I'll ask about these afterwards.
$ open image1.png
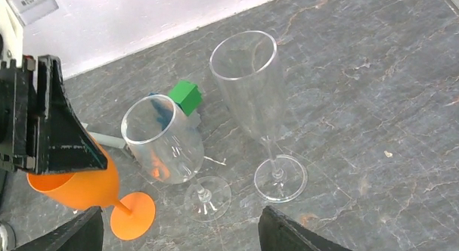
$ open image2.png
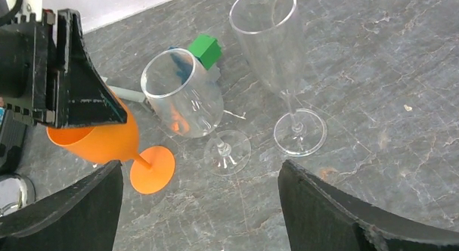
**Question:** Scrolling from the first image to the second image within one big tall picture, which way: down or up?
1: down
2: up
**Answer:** 1

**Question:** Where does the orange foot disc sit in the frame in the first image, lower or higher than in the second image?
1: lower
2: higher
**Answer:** 1

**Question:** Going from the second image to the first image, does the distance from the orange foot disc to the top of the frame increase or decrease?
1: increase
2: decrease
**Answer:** 1

